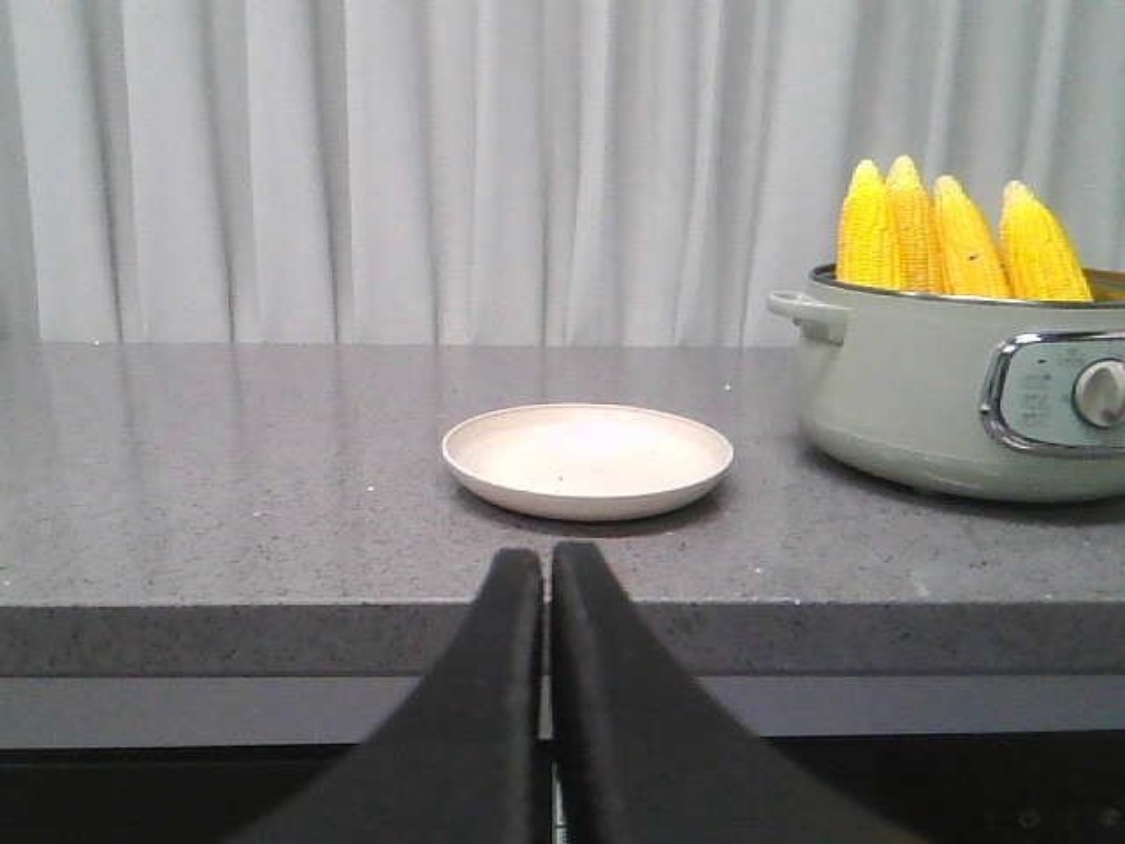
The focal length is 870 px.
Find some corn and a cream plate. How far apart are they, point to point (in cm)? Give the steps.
Corn: pixel (958, 234), depth ~ 68.0 cm
Cream plate: pixel (589, 461), depth ~ 61.2 cm
Gap across the image ~ 33.5 cm
Depth gap = 68.0 - 61.2 = 6.8 cm
Total distance = sqrt(gap across the image**2 + depth gap**2) = sqrt(33.5**2 + 6.8**2) = 34.2 cm
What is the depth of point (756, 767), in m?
0.068
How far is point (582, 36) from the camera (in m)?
0.960
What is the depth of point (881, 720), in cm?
45.4
